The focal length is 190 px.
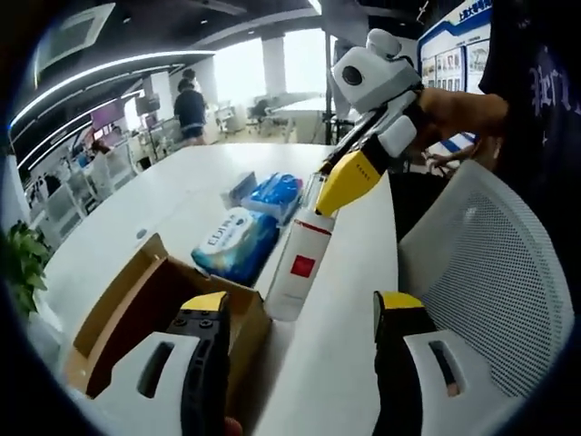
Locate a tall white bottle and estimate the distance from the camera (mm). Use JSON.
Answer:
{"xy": [298, 263], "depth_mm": 134}

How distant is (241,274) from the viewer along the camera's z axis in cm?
26.8

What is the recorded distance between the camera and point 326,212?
0.129 m

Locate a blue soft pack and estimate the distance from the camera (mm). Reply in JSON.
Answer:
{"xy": [277, 195], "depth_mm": 394}

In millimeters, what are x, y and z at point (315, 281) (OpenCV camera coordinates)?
(27, 112, 291)

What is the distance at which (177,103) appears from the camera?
2044 millimetres

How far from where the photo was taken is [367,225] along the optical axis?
38.7 cm

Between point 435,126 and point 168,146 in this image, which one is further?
point 168,146

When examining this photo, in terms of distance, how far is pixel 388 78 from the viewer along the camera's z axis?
12.5cm

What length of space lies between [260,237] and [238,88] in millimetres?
5550

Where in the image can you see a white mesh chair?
(490, 272)

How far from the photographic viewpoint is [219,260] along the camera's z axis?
0.863 ft

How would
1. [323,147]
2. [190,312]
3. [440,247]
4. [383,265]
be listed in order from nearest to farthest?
1. [190,312]
2. [440,247]
3. [383,265]
4. [323,147]

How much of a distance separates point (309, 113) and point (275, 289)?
219.1 centimetres

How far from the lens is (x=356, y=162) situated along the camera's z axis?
120 mm

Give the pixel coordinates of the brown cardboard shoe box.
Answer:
(136, 304)

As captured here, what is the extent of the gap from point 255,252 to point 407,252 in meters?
0.269

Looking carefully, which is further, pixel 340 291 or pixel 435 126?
pixel 340 291

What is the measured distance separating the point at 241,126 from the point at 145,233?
4917mm

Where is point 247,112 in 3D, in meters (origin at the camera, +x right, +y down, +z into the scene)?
(-1.314, -2.528, 4.364)

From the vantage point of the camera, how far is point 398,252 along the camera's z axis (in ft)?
1.092
